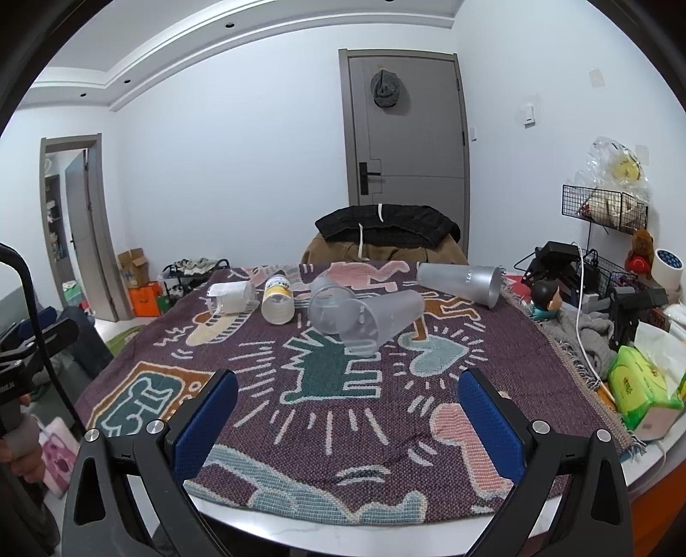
Swiping on a touchscreen showing this image from the frosted plastic cup seen at column 370, row 321 straight over to the figurine seen at column 546, row 300, would the swipe go right or left?
A: left B: right
Answer:
B
From the camera's view, can you rule out the frosted plastic cup seen at column 370, row 321 being to the left of the figurine seen at column 546, row 300?
A: no B: yes
Answer:
A
